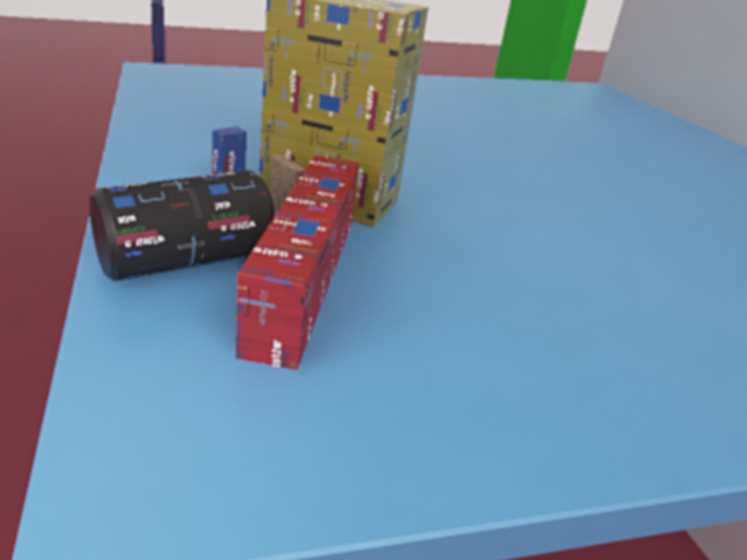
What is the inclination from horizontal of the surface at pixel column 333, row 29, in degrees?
90
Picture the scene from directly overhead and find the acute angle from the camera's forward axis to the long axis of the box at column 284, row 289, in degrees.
3
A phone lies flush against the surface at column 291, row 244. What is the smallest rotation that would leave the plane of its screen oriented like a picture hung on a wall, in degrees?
90
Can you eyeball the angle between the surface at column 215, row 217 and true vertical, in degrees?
29
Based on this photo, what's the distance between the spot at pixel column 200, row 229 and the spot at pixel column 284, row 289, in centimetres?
11.3
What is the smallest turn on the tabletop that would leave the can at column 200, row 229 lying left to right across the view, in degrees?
34
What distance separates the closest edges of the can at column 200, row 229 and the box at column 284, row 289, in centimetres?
0.9
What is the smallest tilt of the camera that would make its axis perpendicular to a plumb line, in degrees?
31
